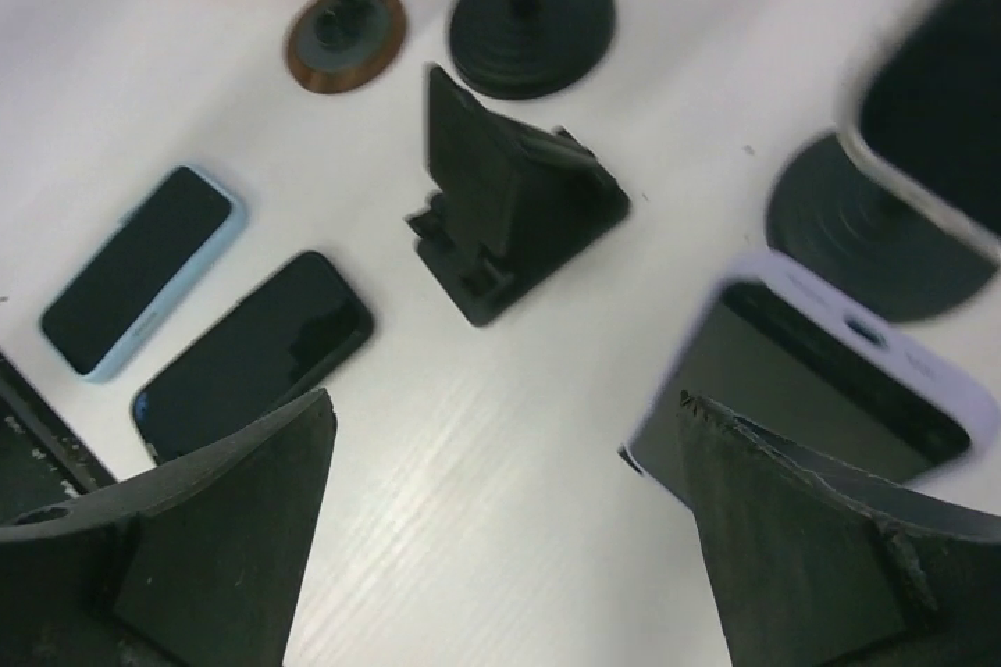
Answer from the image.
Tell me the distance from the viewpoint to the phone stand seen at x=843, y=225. Approx. 29.8 cm.
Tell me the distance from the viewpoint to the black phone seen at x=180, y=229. Approx. 39.1 cm.
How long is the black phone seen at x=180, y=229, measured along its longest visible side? Approx. 14.7 cm.
